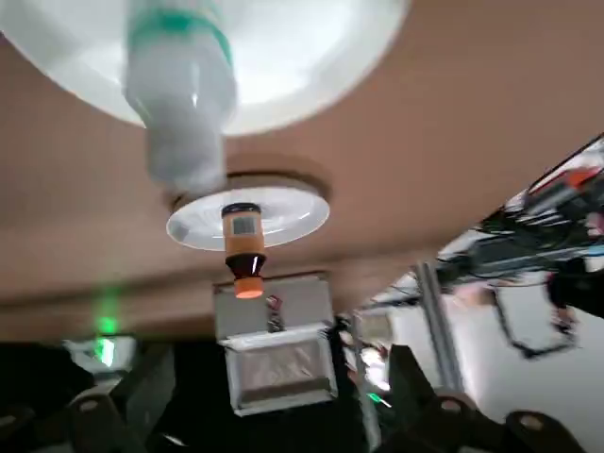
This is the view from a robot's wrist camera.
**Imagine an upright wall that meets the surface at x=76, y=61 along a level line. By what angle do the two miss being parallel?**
65 degrees.

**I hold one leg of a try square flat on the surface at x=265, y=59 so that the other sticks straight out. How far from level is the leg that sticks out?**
82 degrees.

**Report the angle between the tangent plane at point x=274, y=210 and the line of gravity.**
90 degrees.

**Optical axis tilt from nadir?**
70 degrees.

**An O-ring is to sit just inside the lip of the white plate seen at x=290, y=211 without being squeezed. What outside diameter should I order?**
17 centimetres.

